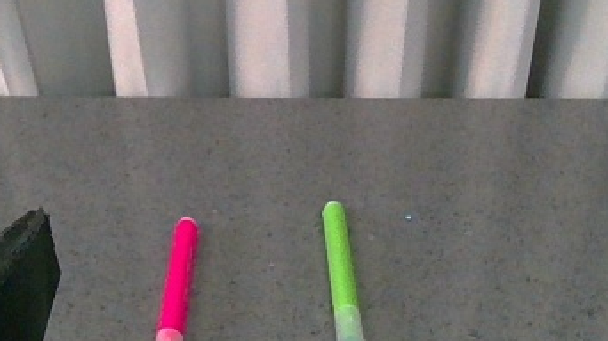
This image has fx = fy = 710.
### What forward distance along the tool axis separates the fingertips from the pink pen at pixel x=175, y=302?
22.7 cm

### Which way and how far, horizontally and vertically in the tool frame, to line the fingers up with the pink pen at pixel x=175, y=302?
left 7.0 cm; down 26.5 cm

